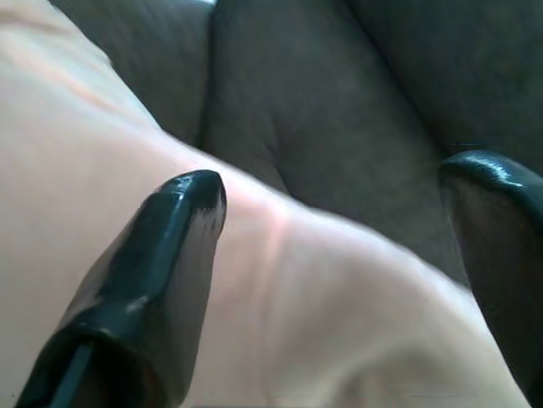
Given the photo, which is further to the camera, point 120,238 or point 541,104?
point 541,104

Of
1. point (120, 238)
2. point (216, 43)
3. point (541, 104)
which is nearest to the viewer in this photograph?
point (120, 238)

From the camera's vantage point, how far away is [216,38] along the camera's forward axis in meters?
0.600

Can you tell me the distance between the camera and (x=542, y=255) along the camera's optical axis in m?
0.066

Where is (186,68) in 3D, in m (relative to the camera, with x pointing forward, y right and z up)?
(0.564, -0.124, 0.199)

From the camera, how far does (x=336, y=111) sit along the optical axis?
1.685 feet

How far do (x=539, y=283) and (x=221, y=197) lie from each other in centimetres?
6.5

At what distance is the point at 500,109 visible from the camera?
420 millimetres

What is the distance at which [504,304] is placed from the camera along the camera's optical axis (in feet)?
0.258

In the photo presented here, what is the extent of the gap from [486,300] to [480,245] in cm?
1.2

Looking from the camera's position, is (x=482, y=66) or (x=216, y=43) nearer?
(x=482, y=66)

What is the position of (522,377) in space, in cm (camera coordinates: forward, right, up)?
(7.4, 4.6, -3.2)

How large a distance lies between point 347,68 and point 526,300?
0.484 metres

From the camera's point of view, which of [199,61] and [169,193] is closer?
[169,193]

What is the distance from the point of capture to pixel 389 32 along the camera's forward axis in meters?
0.482

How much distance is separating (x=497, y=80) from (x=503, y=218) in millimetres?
417

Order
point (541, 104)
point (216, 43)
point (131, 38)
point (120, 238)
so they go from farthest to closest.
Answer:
point (216, 43)
point (131, 38)
point (541, 104)
point (120, 238)

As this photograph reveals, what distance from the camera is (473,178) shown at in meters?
0.084

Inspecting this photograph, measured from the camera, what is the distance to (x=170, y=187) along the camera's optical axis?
79 millimetres

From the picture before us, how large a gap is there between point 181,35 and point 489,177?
1.912ft

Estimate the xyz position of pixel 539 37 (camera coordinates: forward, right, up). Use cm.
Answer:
(39.6, 27.3, 17.0)

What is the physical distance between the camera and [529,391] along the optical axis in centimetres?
7.2
